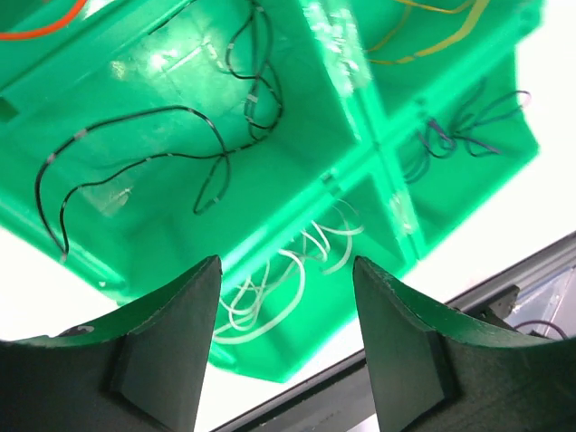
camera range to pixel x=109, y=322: 7.9 cm.
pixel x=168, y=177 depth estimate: 23.3 cm.
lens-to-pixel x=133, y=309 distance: 8.9 cm.
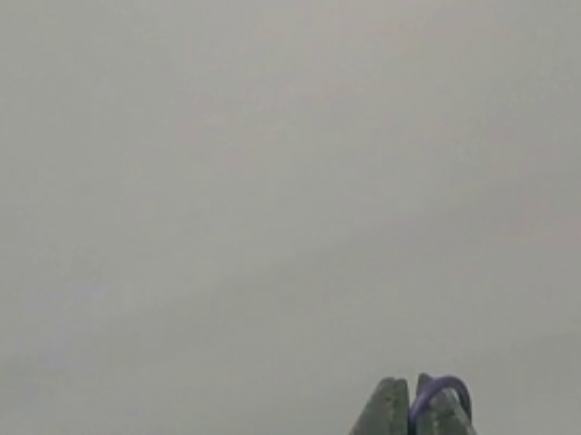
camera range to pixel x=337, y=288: 83.6 cm.
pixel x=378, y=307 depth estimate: 83.6 cm.
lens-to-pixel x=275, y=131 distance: 80.1 cm.
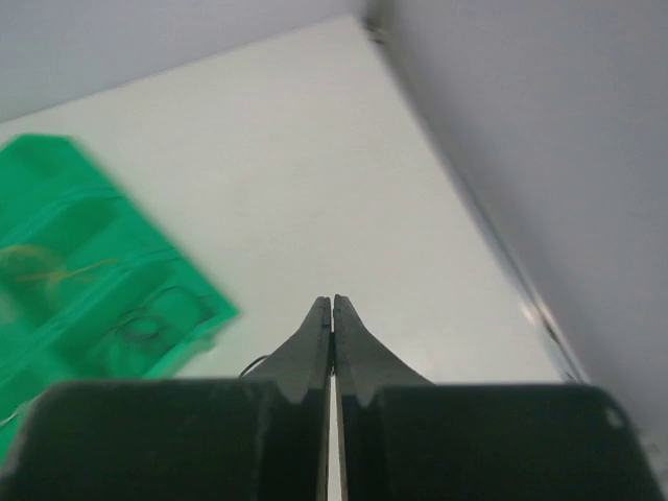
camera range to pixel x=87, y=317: 45.2 cm.
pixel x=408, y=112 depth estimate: 61.6 cm.
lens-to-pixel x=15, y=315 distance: 43.9 cm.
